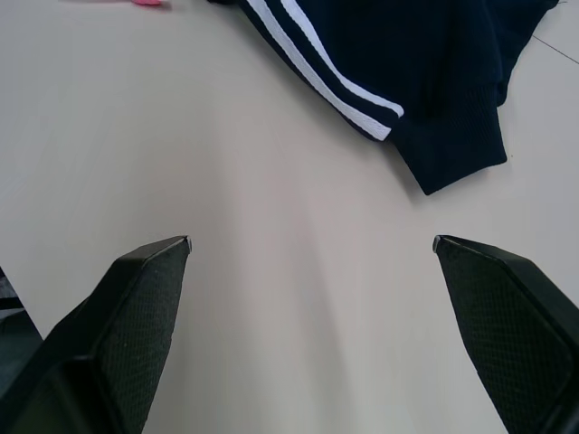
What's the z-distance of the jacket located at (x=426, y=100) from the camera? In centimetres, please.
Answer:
22.4cm from the camera.
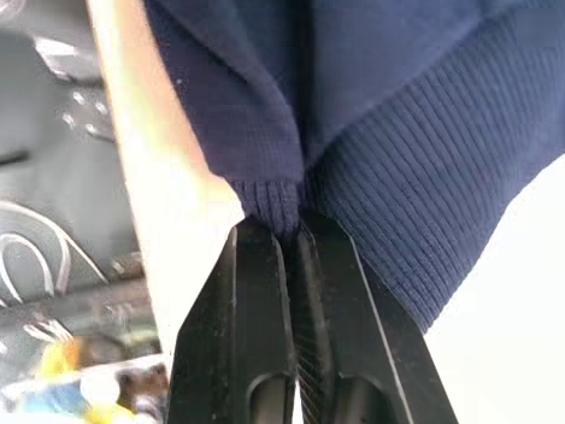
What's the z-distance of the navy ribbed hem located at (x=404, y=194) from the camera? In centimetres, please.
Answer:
9.3cm from the camera.
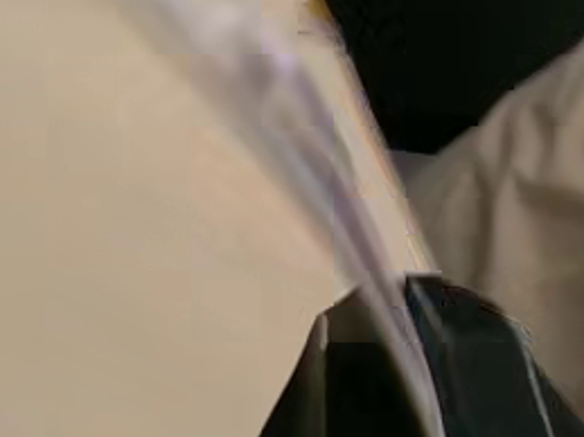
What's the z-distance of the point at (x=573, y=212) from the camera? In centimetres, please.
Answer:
54.9cm from the camera.
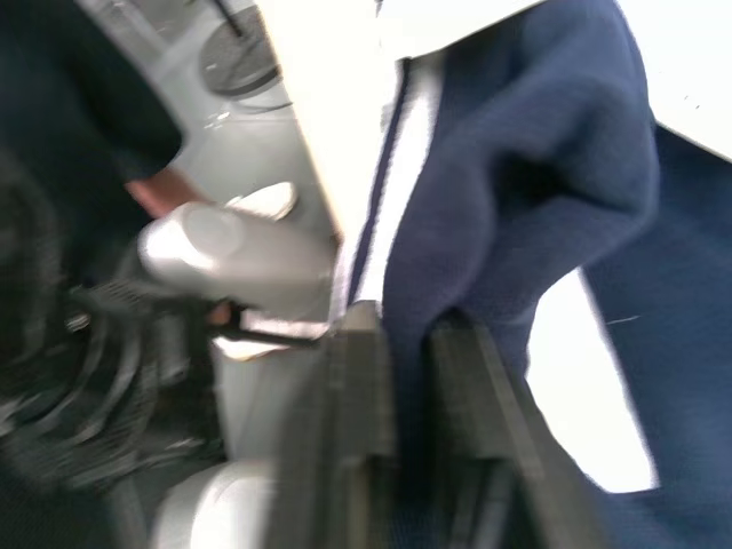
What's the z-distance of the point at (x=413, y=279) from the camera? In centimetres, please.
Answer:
7.9cm from the camera.
